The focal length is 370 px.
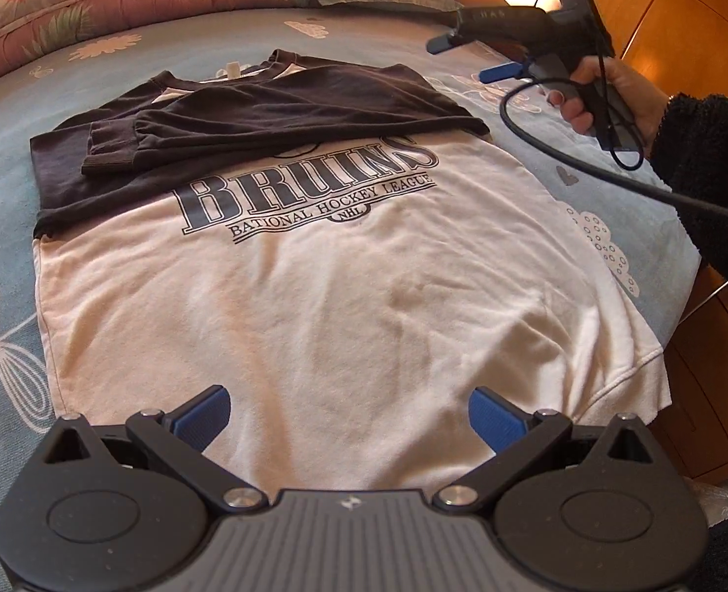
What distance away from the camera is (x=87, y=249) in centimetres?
19.4

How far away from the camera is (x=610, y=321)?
0.855 ft

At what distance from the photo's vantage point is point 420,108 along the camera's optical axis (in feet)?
1.235

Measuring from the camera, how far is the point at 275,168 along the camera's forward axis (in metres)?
0.277

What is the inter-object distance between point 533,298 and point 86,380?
29.5 cm

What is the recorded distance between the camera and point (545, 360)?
22.4 cm

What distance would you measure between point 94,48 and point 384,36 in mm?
577

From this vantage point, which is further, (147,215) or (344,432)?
(147,215)

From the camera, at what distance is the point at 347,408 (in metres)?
0.179

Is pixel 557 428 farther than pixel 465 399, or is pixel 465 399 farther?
pixel 465 399

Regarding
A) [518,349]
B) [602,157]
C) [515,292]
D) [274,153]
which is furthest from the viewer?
[602,157]

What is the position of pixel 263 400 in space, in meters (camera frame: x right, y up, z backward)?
(-0.049, -0.051, -0.171)

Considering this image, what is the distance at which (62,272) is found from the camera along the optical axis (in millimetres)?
178

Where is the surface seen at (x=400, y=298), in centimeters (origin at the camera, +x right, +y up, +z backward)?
(2.3, -0.2, -22.5)

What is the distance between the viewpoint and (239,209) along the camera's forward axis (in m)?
0.244

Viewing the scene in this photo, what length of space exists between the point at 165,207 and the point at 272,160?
0.322ft

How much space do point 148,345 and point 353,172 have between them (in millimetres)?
207
